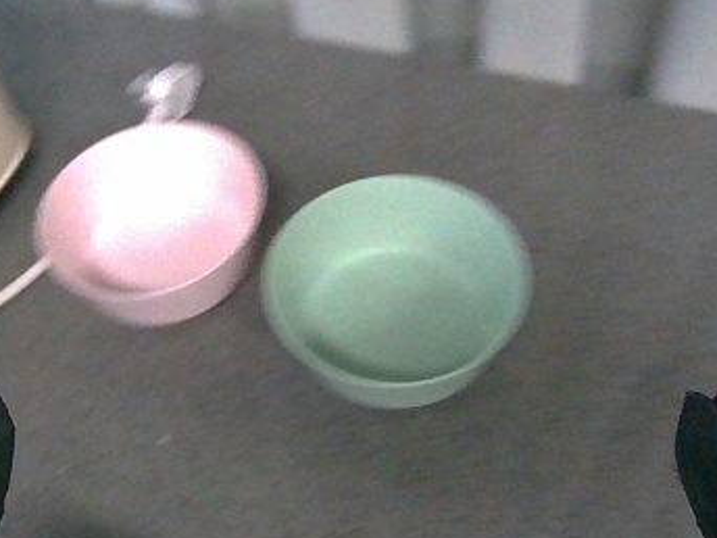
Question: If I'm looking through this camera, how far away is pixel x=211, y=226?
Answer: about 45.5 centimeters

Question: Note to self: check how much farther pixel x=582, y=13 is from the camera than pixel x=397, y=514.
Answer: about 11.4 centimeters

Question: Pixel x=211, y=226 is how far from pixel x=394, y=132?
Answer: about 12.9 centimeters

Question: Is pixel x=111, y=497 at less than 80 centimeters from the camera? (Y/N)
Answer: Y

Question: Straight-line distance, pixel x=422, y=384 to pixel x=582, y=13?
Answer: about 25.4 centimeters

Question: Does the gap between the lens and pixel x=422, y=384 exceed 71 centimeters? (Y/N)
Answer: N

